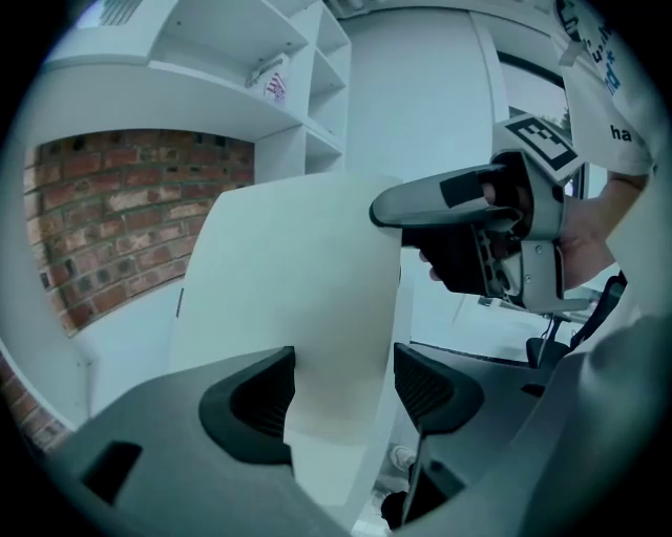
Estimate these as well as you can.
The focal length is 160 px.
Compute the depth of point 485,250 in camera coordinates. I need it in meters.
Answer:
0.114 meters
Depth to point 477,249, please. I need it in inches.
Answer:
4.6 inches
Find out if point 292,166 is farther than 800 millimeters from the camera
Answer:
No
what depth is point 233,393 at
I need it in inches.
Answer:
1.5 inches
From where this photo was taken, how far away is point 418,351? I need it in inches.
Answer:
2.8 inches
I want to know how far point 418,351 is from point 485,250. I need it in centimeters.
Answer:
11.7 centimeters
